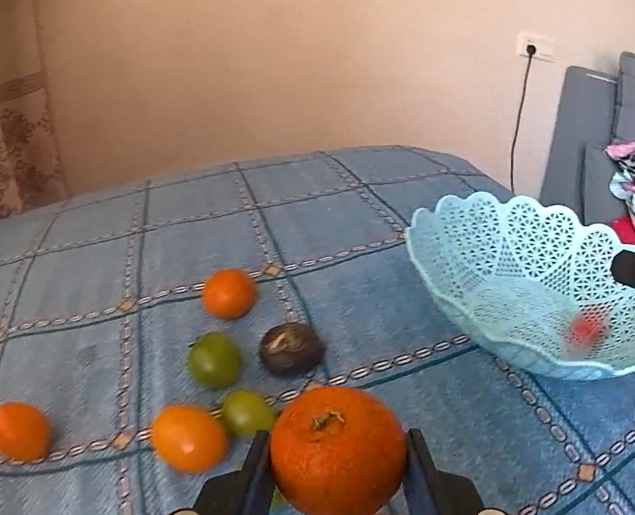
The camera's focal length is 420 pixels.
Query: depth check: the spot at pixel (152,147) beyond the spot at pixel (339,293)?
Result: Yes.
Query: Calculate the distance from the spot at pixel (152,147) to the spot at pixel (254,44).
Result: ~40.4 cm
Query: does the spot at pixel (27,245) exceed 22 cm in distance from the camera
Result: Yes.
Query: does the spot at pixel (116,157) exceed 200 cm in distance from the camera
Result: No.
